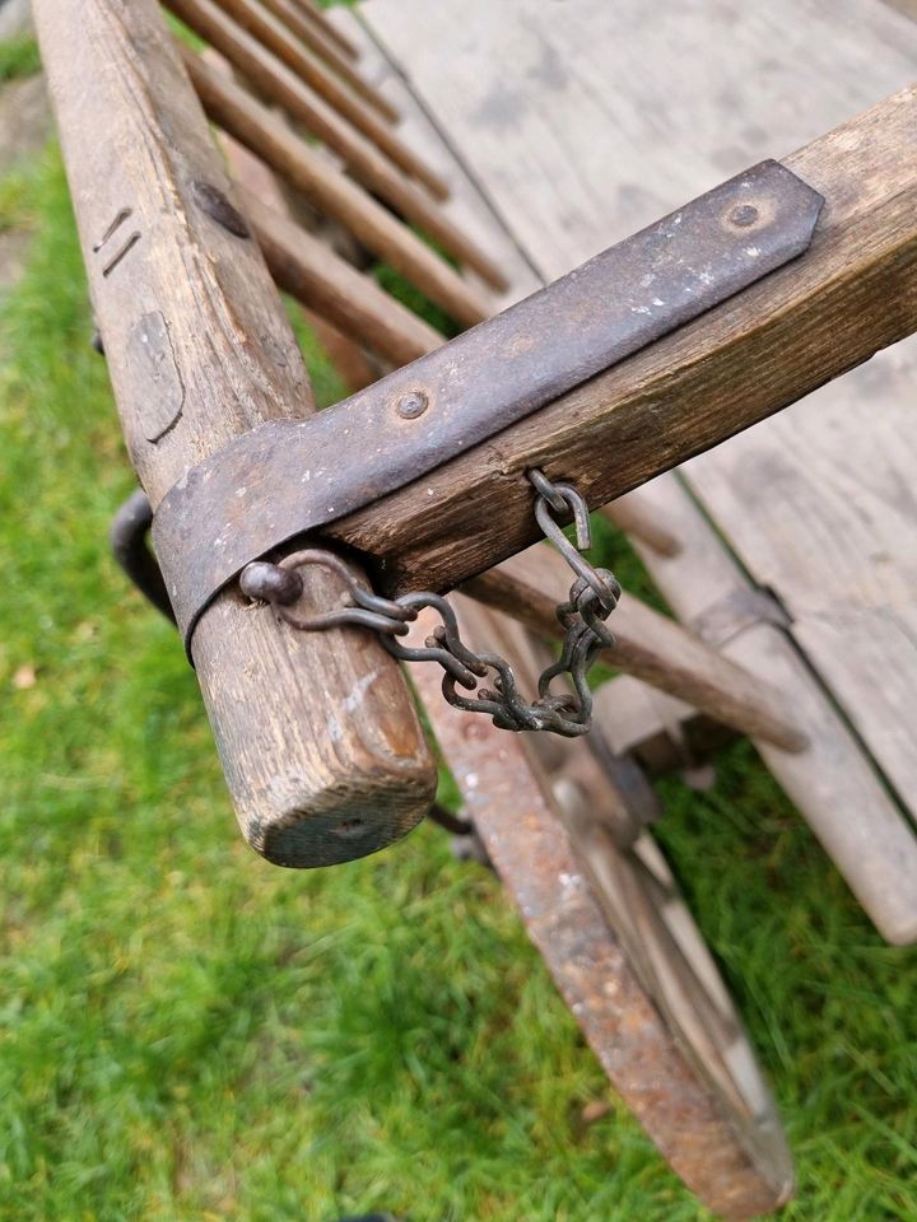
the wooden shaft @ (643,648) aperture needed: 28mm
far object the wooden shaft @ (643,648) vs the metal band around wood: The wooden shaft
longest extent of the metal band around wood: 218mm
